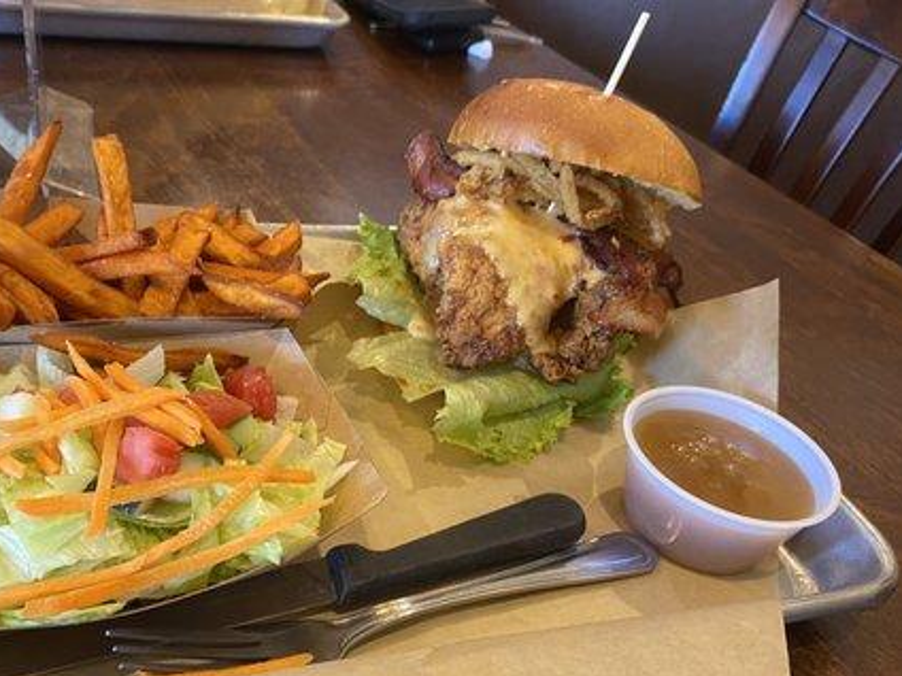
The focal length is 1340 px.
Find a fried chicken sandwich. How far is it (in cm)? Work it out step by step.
Location: (526, 262)
Opposite edges: (441, 436), (611, 96)
Size in pixels = sqrt((611 - 441)^2 + (436 - 96)^2) = 380 px
True size ≈ 14.6 cm
Depth = focal length * true size / size in pixels = 1340 * 14.6 / 380 = 51.5 cm
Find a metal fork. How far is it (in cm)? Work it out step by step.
Location: (383, 613)
Opposite edges: (124, 664), (652, 553)
Size in pixels = sqrt((652 - 124)^2 + (664 - 553)^2) = 540 px
True size ≈ 15.7 cm
Depth = focal length * true size / size in pixels = 1340 * 15.7 / 540 = 39.0 cm
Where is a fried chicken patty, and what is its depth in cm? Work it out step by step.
Location: (505, 288)
Opposite edges: (398, 228), (658, 332)
Size in pixels = sqrt((658 - 398)^2 + (332 - 228)^2) = 280 px
True size ≈ 10.7 cm
Depth = focal length * true size / size in pixels = 1340 * 10.7 / 280 = 51.2 cm
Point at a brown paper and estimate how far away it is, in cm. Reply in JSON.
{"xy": [575, 653], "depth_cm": 36.4}
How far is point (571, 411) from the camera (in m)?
0.52
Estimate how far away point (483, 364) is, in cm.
51.4
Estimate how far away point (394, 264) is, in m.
0.54
